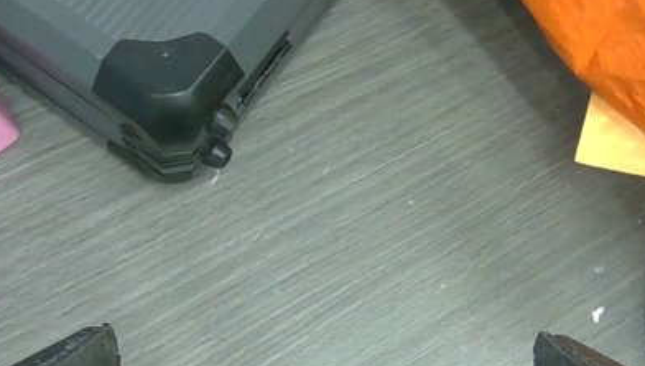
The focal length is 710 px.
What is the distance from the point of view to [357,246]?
0.414m

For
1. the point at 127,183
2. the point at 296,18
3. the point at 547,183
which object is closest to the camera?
the point at 296,18

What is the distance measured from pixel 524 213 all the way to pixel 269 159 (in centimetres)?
15.9

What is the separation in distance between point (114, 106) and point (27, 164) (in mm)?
107

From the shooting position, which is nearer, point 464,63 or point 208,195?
point 208,195

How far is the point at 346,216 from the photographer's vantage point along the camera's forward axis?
0.419m

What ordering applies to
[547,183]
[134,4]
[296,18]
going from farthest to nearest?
[547,183] > [296,18] > [134,4]

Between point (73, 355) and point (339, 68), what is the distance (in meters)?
0.344

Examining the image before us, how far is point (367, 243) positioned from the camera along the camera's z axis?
1.362ft

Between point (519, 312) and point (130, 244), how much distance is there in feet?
0.748

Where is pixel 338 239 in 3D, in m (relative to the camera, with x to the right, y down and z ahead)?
(0.009, 0.034, 0.414)

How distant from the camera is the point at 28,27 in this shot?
324 mm

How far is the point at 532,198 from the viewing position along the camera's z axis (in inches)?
17.28

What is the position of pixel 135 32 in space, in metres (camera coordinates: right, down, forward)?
(-0.083, -0.066, 0.327)

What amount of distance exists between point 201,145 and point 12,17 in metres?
0.100

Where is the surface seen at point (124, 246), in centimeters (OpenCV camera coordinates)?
(-11.0, 3.6, 39.5)

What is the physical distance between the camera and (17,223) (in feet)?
1.285

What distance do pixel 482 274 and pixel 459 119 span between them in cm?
9.8

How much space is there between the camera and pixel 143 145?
0.352 m

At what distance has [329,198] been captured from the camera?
0.421 meters

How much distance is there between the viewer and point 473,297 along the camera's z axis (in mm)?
414

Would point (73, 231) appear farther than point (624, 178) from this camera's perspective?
No

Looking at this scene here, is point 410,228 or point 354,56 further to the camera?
point 354,56
